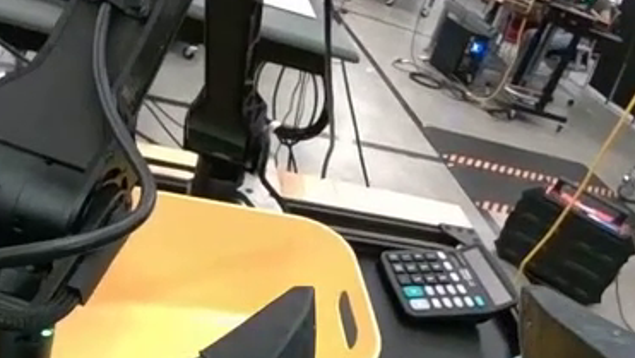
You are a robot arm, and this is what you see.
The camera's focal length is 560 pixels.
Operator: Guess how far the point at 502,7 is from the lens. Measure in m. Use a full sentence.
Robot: In camera coordinates, the point at 502,7 has a depth of 4.506 m.
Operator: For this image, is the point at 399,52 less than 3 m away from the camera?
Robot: No
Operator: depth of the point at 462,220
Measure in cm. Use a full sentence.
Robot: In camera coordinates, the point at 462,220 has a depth of 83.2 cm.
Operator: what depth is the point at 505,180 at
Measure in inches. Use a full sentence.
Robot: From the viewpoint of this photo, the point at 505,180 is 127.1 in away.
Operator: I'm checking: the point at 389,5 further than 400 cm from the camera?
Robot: Yes
